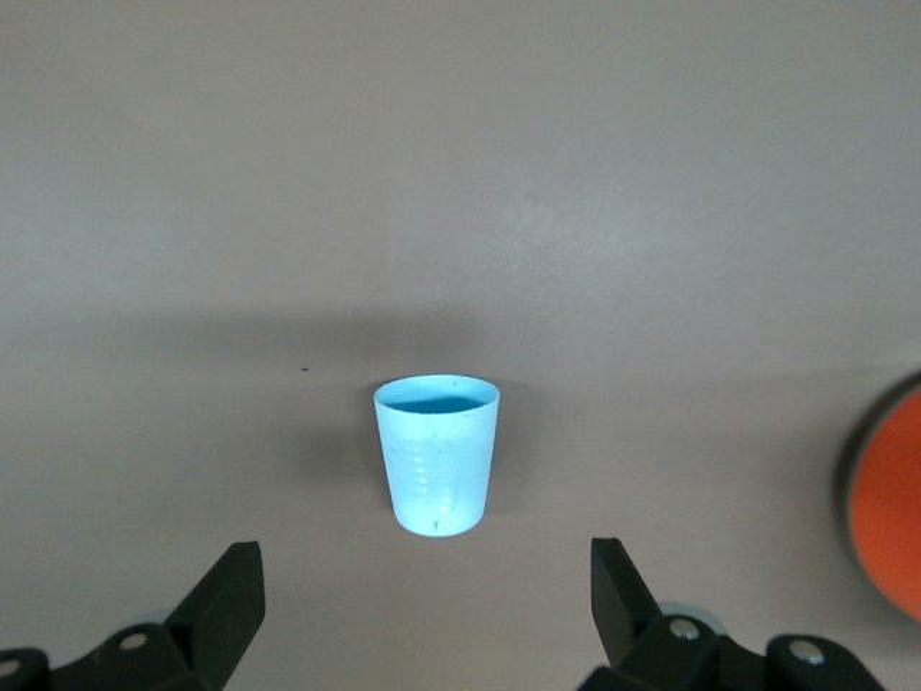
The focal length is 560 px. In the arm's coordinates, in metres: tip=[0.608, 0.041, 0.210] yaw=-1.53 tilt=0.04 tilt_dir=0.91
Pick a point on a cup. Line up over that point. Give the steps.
Cup: at (438, 455)
Where the gripper would land: (449, 437)
Offset right in the picture: about -0.006 m
Offset up in the picture: about -0.011 m
Picture right, in the arm's axes = (cos(yaw), sin(yaw)) = (cos(-1.53), sin(-1.53)) = (0.041, -0.999)
Picture up, in the arm's axes = (-sin(yaw), cos(yaw)) = (0.999, 0.041)
Move = offset right * picture right + offset up * picture up = -0.006 * (0.041, -0.999) + (-0.011) * (0.999, 0.041) = (-0.011, 0.006) m
Target = tip + move = (0.608, 0.041) + (-0.011, 0.006) = (0.597, 0.047) m
Length of the move = sqrt((-0.011)^2 + 0.006^2) = 0.013 m
Lined up before moving (within 0.02 m)? 0.013 < 0.02, so yes
